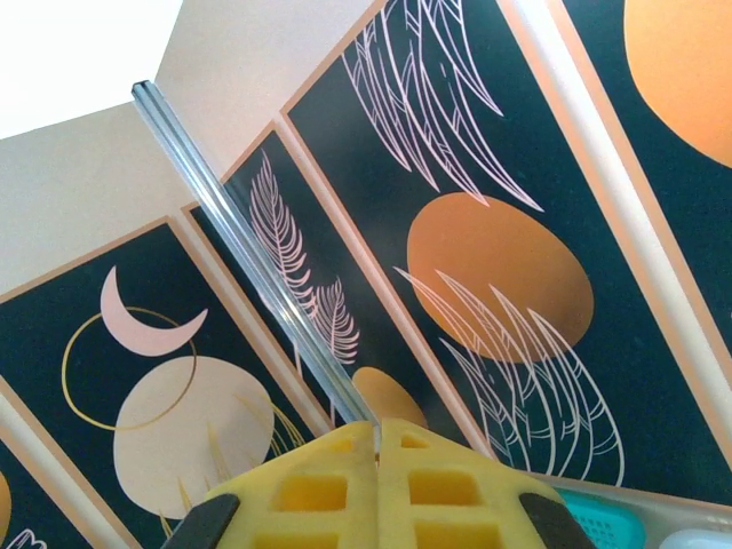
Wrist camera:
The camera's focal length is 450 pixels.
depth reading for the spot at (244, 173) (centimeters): 74
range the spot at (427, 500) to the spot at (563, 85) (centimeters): 38
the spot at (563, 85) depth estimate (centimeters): 36
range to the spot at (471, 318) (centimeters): 57
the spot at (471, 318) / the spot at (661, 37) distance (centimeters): 35
